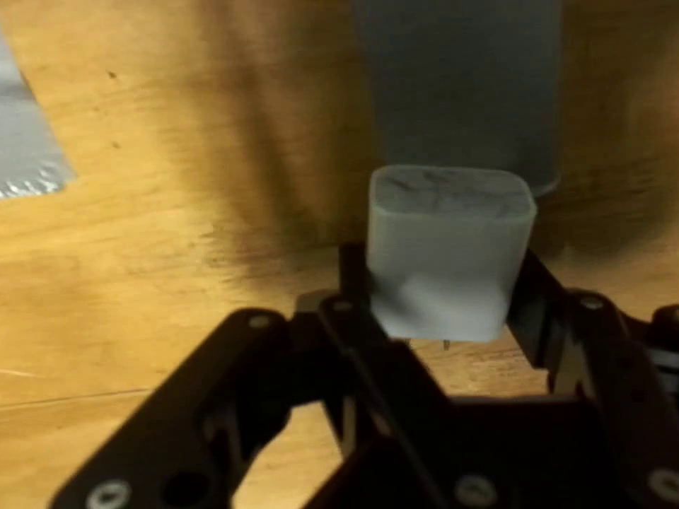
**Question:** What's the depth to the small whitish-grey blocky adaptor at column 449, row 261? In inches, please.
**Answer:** around 5.3 inches

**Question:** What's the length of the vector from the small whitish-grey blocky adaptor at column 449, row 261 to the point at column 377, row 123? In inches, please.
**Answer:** around 1.6 inches

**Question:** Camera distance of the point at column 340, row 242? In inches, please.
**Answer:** around 6.4 inches

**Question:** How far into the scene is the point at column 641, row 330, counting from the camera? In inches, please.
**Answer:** around 4.8 inches

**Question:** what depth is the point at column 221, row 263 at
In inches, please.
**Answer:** around 6.7 inches

